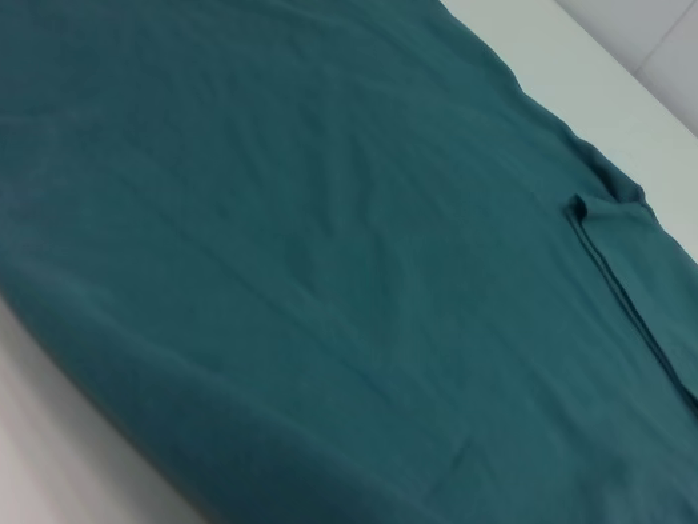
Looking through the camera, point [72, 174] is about 29 cm away.
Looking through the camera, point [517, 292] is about 41 cm away.
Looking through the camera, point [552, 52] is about 87 cm away.
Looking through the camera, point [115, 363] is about 24 cm away.
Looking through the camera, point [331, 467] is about 25 cm away.
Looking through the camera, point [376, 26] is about 61 cm away.
